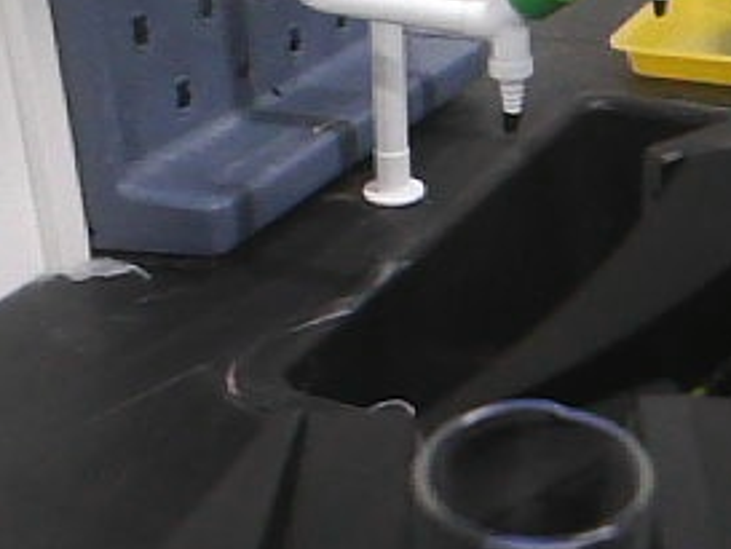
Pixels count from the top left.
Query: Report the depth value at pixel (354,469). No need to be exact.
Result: approximately 11 centimetres
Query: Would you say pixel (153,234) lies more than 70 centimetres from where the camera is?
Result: yes
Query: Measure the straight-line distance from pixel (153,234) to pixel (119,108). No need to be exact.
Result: approximately 8 centimetres
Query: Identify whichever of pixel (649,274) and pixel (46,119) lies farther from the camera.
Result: pixel (46,119)
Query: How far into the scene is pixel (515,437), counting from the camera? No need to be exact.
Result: approximately 11 centimetres
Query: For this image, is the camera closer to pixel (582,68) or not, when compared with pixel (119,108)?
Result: no
